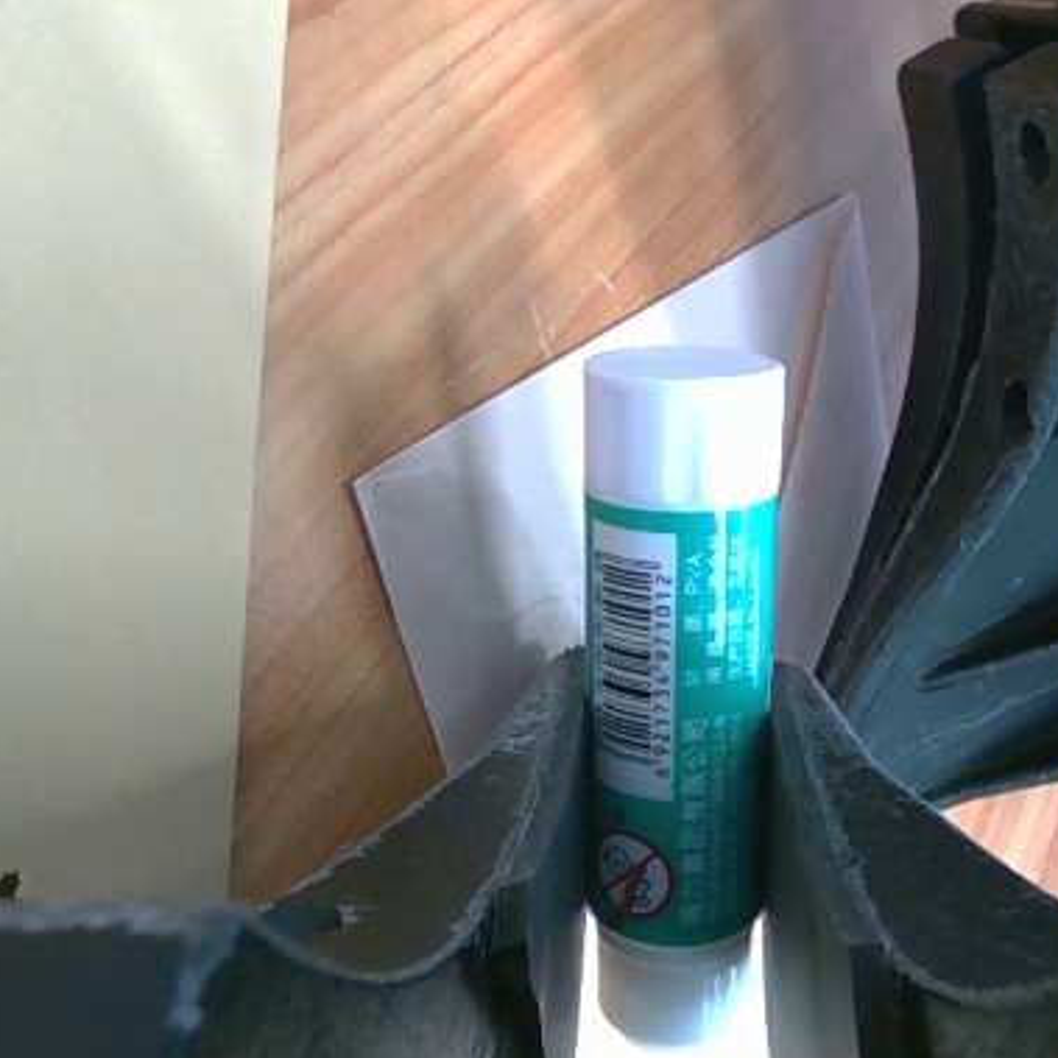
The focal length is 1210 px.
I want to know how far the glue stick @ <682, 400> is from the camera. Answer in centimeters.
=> 10.8
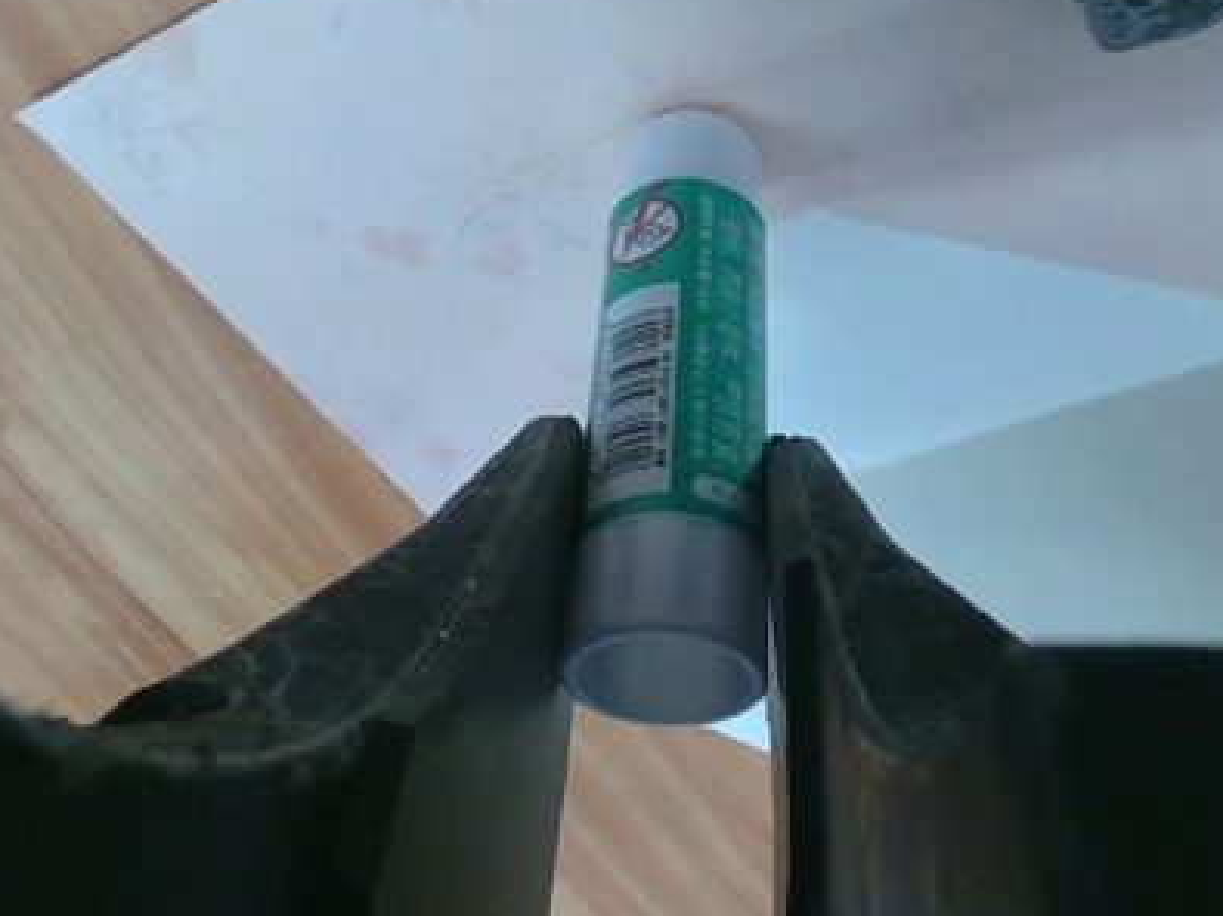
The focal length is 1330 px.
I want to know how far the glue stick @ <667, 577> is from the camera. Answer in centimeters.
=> 12.2
